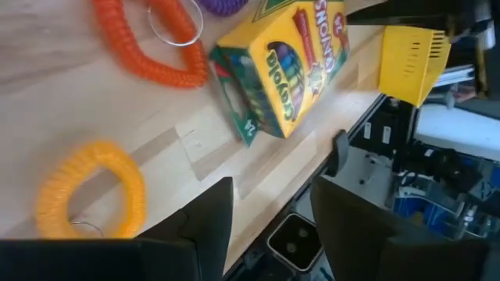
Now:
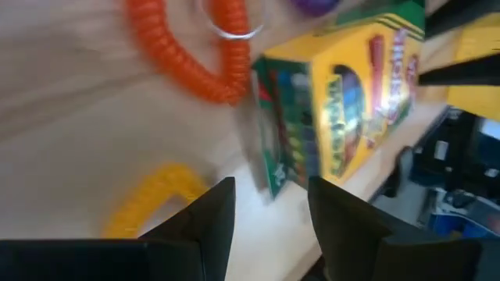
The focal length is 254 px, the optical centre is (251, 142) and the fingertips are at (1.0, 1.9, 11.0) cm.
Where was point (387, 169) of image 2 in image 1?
[328, 147]
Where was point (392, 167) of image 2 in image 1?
[330, 148]
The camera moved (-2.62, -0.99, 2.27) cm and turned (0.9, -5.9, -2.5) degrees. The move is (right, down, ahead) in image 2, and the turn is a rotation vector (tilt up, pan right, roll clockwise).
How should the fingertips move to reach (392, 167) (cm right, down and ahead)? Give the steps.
Same point in image 1: (330, 148)
Lens distortion: small
Without the rotation = (330, 148) rotated by (-0.9, 5.9, 2.5) degrees = (359, 156)
Disparity in x = 359 − 392 = -33 px
Pixels from centre = 359 − 251 = 108 px
Depth = (focal length × move right − pixels from centre × move ahead) ÷ disparity = (254 × (-2.62) − 108 × 2.27) ÷ (-33) = (-665.48 − 245.16) ÷ (-33) = -910.64 ÷ (-33) = 27.6 cm
Right of the camera = (x − centre x) × depth ÷ focal length = (392 − 251) × 27.6 ÷ 254 = 15.3 cm
Down from the camera = (y − centre y) × depth ÷ focal length = (167 − 142) × 27.6 ÷ 254 = 2.7 cm
From the fingertips = (right, down, depth) − fingertips = (15.3, 2.7, 27.6) − (1.0, 1.9, 11.0) = (14.3, 0.8, 16.6) cm
Between the fingers? no
